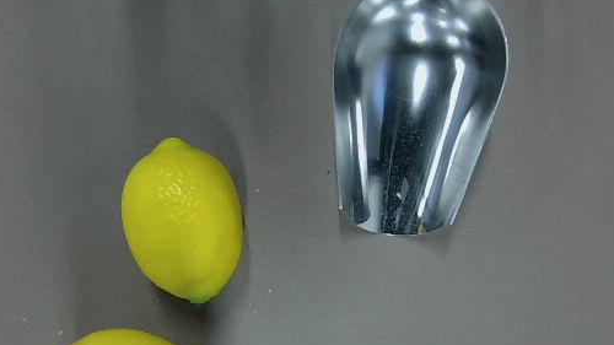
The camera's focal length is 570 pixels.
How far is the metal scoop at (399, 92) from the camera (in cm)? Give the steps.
Physical size ≈ 9.6 cm
Edges: (334, 92), (501, 92)
Size in the image = 501 − 334 = 167 px
Depth = focal length × physical size / size in the image = 570 × 9.6 / 167 = 32.8 cm
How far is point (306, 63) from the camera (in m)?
0.356
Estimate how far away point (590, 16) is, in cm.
35.8
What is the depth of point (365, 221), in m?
0.353
